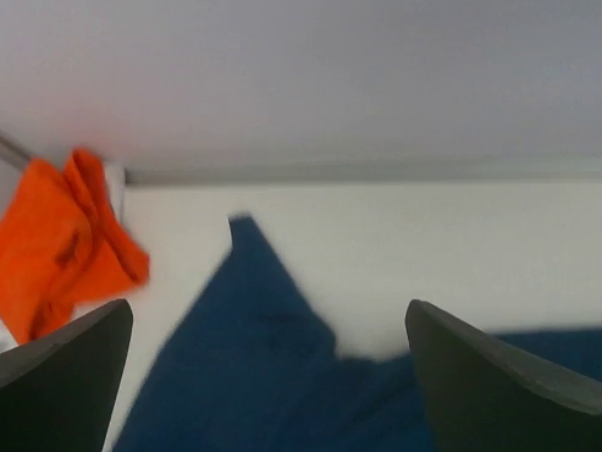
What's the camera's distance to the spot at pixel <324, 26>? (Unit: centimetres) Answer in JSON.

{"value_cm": 37.9}

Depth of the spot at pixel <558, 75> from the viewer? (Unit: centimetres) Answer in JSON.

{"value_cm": 38.1}

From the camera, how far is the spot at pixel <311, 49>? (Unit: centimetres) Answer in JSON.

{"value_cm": 40.2}

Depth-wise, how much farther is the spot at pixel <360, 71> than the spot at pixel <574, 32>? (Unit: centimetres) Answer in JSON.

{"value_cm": 7.0}

